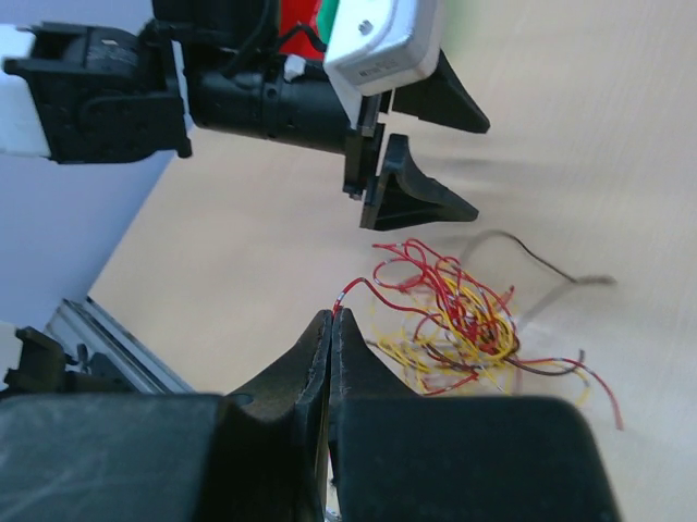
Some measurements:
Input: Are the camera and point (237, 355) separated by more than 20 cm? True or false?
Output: true
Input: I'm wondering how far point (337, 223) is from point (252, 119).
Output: approx. 19.0 cm
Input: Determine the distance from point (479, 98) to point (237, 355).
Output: approx. 35.0 cm
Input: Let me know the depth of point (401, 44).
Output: approx. 18.0 cm
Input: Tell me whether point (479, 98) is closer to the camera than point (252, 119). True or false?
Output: false
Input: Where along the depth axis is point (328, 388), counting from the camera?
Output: approx. 8.6 cm
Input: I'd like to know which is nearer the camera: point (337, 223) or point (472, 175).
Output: point (472, 175)
